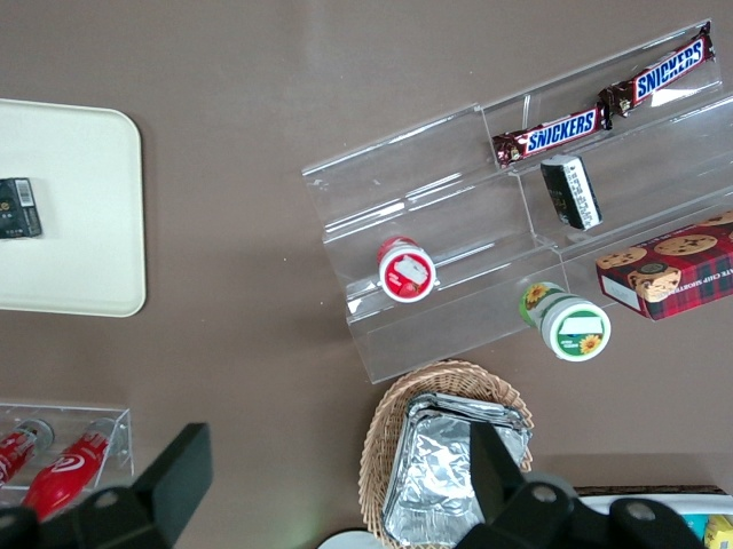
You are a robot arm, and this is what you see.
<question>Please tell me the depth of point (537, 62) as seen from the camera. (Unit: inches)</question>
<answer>21.4 in</answer>
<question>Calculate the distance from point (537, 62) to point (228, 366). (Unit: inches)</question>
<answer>21.8 in</answer>
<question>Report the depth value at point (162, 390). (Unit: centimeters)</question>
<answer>63.4 cm</answer>
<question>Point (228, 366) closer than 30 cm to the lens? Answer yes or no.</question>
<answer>No</answer>
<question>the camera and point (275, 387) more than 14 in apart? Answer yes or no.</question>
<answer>Yes</answer>
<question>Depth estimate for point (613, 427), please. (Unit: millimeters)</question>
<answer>660 mm</answer>
